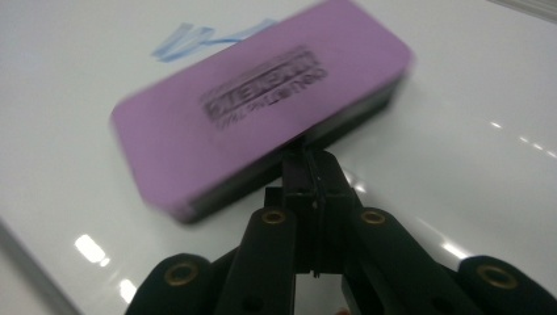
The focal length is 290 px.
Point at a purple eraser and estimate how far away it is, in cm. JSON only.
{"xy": [294, 83], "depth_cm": 10.5}
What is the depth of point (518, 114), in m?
0.125
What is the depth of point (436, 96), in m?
0.131
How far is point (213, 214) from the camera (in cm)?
11.5
